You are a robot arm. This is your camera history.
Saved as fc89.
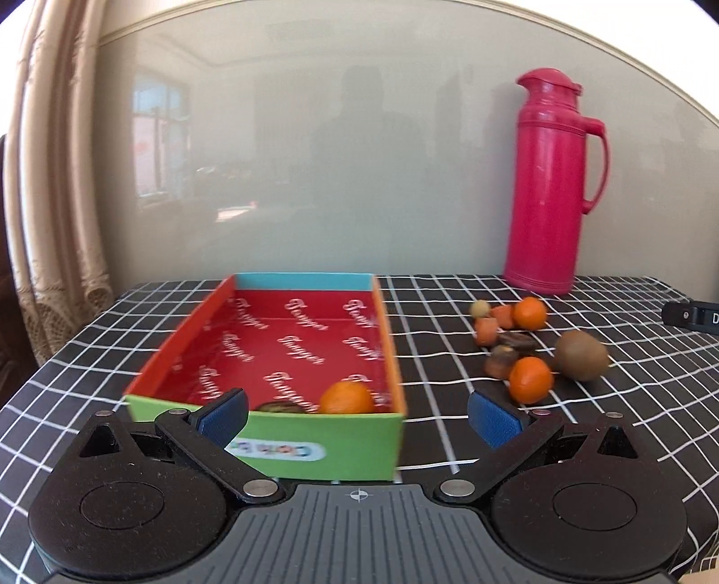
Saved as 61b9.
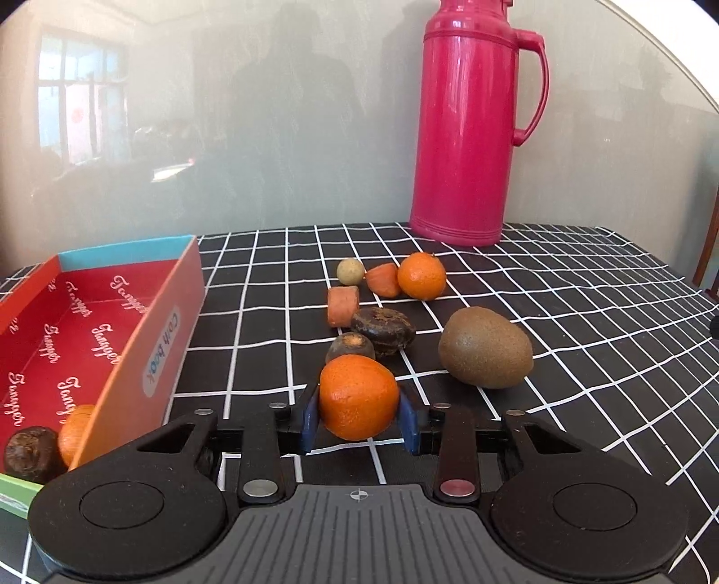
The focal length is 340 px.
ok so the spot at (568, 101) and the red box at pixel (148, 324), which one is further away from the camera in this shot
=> spot at (568, 101)
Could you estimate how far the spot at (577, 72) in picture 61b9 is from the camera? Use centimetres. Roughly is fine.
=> 41
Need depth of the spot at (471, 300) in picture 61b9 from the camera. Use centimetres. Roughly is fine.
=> 30
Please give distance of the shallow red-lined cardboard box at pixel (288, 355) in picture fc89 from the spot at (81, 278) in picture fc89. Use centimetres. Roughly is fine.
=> 51
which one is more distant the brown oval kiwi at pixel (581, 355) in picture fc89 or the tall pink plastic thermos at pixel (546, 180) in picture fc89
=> tall pink plastic thermos
